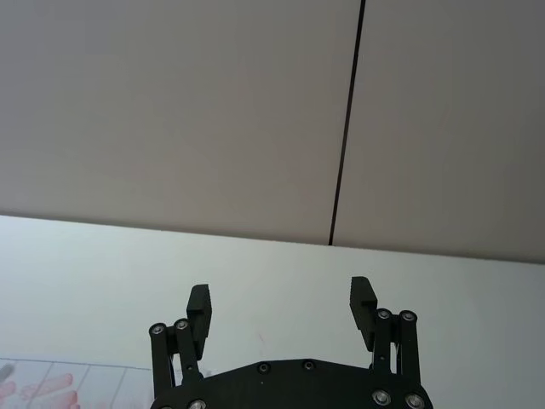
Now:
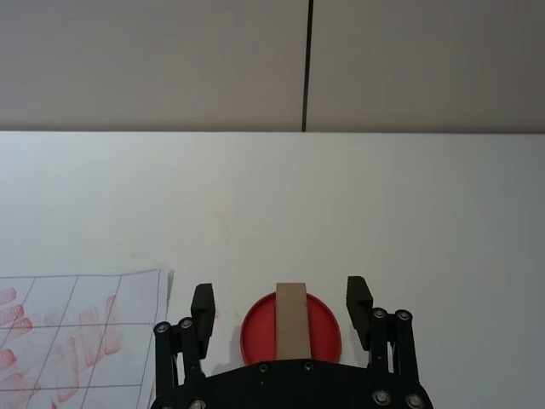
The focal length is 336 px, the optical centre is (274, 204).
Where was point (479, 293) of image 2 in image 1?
out of view
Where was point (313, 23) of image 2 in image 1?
[344, 161]
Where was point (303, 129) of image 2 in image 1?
[330, 242]
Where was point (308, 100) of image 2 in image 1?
[336, 219]
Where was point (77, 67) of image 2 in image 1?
[146, 177]
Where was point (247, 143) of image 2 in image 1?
[280, 252]
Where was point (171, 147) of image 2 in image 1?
[215, 250]
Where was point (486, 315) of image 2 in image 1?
out of view
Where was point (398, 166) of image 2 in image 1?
[415, 285]
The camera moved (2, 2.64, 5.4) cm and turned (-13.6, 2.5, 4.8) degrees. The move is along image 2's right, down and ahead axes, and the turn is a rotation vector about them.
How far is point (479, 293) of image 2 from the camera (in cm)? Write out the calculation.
Same point in image 1: out of view, so can't triangulate
Depth by eye ≈ 25.9 cm
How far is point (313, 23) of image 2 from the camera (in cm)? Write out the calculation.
Same point in image 1: (344, 161)
Lens distortion: small
Corrected for the turn = (344, 161) rotated by (13.6, -2.5, -4.8) degrees = (325, 71)
Disparity in y = 71 - 23 = 48 px
Pixels from centre = 71 - 204 = -133 px
Depth = (focal length * move down - pixels from centre * move ahead) / disparity = (336 * 2.64 - (-133) * 5.4) / 48 = (887.04 - (-718.2)) / 48 = 1605.24 / 48 = 33.4 cm
